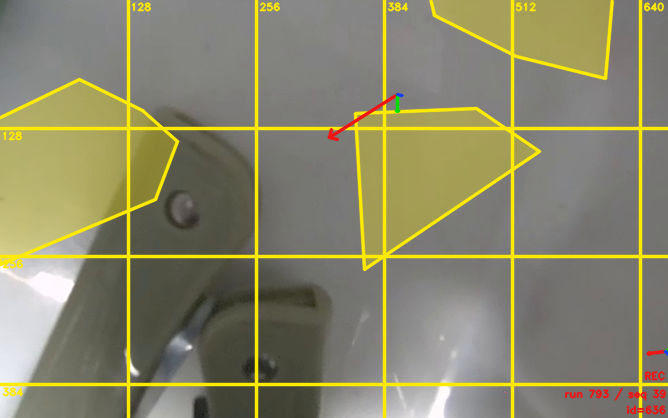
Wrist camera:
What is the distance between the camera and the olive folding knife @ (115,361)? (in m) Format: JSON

{"result_m": 0.079}

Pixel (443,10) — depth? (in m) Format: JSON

{"result_m": 0.076}

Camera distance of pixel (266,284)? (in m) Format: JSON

{"result_m": 0.088}

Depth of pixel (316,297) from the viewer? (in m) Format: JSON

{"result_m": 0.087}

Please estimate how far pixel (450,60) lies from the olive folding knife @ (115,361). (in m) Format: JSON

{"result_m": 0.076}

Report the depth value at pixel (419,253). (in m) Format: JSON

{"result_m": 0.094}

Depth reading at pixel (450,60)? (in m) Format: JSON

{"result_m": 0.079}

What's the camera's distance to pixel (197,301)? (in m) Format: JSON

{"result_m": 0.081}

